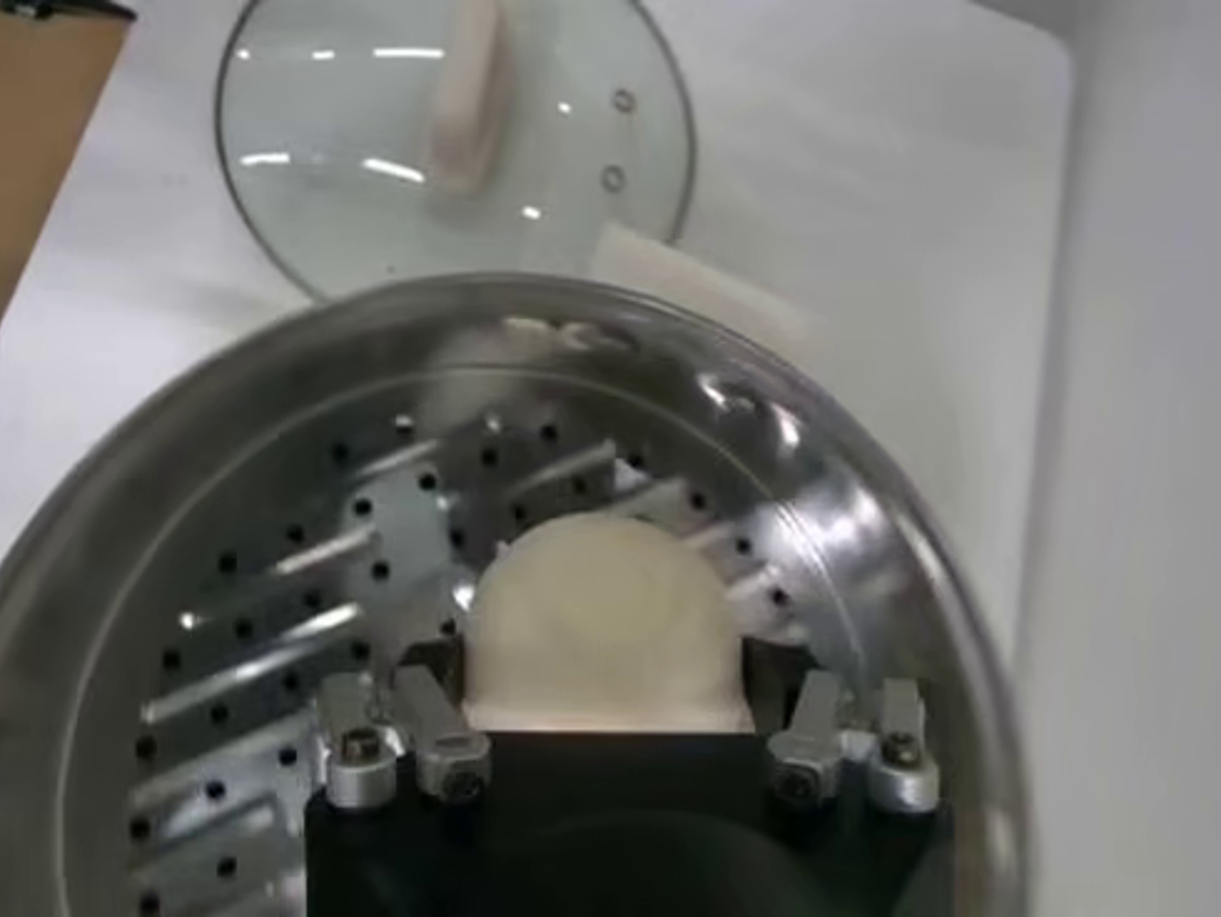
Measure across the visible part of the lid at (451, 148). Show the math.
True span: about 28.4 cm
Opposite edges: (220, 148), (691, 148)
Span in the image = 691 - 220 = 471 px
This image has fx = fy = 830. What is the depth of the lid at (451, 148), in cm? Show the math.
Depth = focal length * true span / span in the image = 830 * 28.4 / 471 = 50.0 cm
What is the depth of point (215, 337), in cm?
45.0
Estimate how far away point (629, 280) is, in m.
0.280
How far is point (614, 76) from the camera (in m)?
0.528
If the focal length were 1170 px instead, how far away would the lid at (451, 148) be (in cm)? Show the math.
Depth = focal length * true span / span in the image = 1170 * 28.4 / 471 = 70.5 cm
